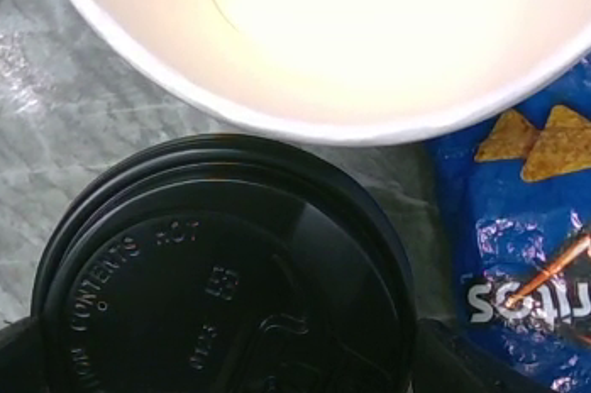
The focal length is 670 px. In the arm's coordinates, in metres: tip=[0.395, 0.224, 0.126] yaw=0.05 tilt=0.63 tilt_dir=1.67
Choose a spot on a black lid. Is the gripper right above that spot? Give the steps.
Black lid: pixel (222, 304)
Where the gripper would land: (227, 333)
Offset right in the picture ≈ -0.001 m
Offset up in the picture ≈ 0.009 m
Picture right, in the arm's axes = (cos(yaw), sin(yaw)) = (cos(0.05), sin(0.05)) = (0.999, 0.050)
Picture up, in the arm's axes = (-sin(yaw), cos(yaw)) = (-0.050, 0.999)
Move = offset right × picture right + offset up × picture up = -0.001 × (0.999, 0.050) + 0.009 × (-0.050, 0.999) = (-0.001, 0.009) m
Goal = tip + move = (0.395, 0.224) + (-0.001, 0.009) = (0.394, 0.233) m
Length of the move = √((-0.001)² + 0.009²) = 0.009 m
Lined up (within 0.02 m)? 0.009 < 0.02, so yes
